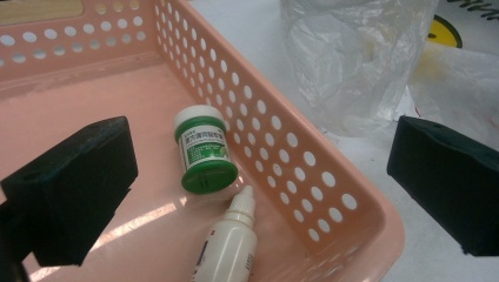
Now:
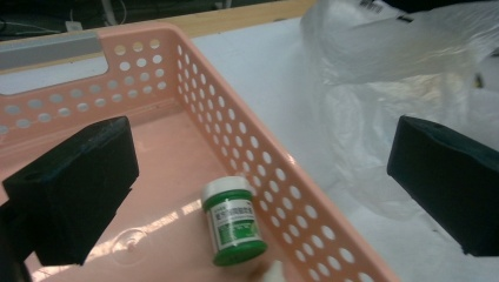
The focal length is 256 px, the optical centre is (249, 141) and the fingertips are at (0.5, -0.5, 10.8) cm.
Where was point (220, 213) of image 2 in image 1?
[190, 136]
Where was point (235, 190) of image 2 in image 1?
[206, 117]
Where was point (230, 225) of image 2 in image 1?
[198, 145]
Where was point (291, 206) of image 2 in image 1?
[268, 135]
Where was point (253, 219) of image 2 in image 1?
[224, 144]
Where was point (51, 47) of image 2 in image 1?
out of view
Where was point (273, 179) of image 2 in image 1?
[252, 111]
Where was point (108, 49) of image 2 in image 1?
out of view
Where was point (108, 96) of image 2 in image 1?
[85, 42]
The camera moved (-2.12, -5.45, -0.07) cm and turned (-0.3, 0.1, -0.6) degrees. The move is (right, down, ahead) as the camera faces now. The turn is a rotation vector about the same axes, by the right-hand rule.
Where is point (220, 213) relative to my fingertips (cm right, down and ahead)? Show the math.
Same point in image 1: (190, 136)
Lens distortion: small
Corrected for the turn = (190, 136) rotated by (0.3, -0.1, 0.6) degrees = (190, 134)
Parallax in y = 134 - 213 = -79 px
Pixels from centre = 134 - 141 = -7 px
Depth = (focal length × move down - pixels from centre × move ahead) / parallax = (256 × (-5.45) - (-7) × (-0.07)) / (-79) = (-1395.2 - 0.49) / (-79) = -1395.69 / (-79) = 17.7 cm
Right of the camera = (x - centre x) × depth / focal length = (220 - 249) × 17.7 / 256 = -2.0 cm
Down from the camera = (y - centre y) × depth / focal length = (213 - 141) × 17.7 / 256 = 5.0 cm
Offset = (right, down, depth) - fingertips = (-2.0, 5.0, 17.7) - (0.5, -0.5, 10.8) = (-2.5, 5.5, 6.9) cm
If I closed now, would that point be between the fingertips? no
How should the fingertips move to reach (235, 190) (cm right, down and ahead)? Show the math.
Same point in image 1: (206, 117)
Lens distortion: small
Corrected for the turn = (206, 117) rotated by (0.3, -0.1, 0.6) degrees = (206, 115)
Parallax in y = 115 - 190 = -75 px
Pixels from centre = 115 - 141 = -26 px
Depth = (focal length × move down - pixels from centre × move ahead) / parallax = (256 × (-5.45) - (-26) × (-0.07)) / (-75) = (-1395.2 - 1.82) / (-75) = -1397.02 / (-75) = 18.6 cm
Right of the camera = (x - centre x) × depth / focal length = (235 - 249) × 18.6 / 256 = -1.0 cm
Down from the camera = (y - centre y) × depth / focal length = (190 - 141) × 18.6 / 256 = 3.6 cm
Offset = (right, down, depth) - fingertips = (-1.0, 3.6, 18.6) - (0.5, -0.5, 10.8) = (-1.5, 4.1, 7.8) cm
If I closed now, would that point be between the fingertips? no
